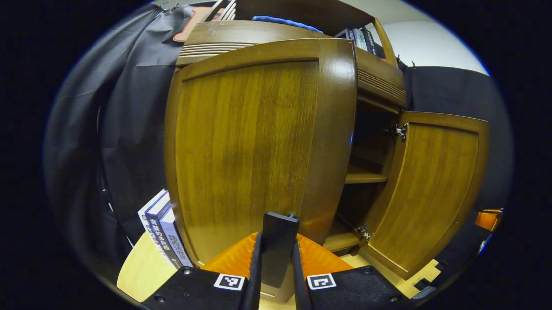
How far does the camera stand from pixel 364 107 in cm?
35.7

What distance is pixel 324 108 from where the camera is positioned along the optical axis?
121mm

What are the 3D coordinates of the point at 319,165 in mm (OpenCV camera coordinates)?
(36, 10, 130)

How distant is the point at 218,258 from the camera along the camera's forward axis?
0.08m

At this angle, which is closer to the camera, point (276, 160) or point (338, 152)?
point (338, 152)

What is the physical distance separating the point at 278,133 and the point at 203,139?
0.333 ft

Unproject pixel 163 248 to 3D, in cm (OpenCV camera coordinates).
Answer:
(-30.2, 27.8, 27.3)

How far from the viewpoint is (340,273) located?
0.06 metres

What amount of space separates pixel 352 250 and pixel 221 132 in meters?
0.59

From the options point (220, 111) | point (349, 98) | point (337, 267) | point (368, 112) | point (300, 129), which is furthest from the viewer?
point (368, 112)

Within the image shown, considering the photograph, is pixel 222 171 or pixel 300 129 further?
pixel 222 171

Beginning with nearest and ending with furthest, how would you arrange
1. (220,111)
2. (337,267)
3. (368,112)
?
(337,267) → (220,111) → (368,112)

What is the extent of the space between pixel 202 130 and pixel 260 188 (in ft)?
0.36

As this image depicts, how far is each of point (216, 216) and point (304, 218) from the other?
0.432 ft

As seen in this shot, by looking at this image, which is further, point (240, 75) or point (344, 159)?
point (240, 75)

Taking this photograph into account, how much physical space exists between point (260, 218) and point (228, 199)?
0.162ft

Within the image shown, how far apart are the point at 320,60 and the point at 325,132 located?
0.07 metres

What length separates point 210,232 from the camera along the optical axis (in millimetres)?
216

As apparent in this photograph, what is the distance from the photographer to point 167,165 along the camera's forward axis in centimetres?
22.3

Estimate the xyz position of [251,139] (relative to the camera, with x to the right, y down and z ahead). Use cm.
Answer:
(-2.4, -1.8, 15.9)

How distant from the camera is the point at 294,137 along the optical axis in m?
0.14

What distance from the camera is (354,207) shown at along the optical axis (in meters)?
0.49

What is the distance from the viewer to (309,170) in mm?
135
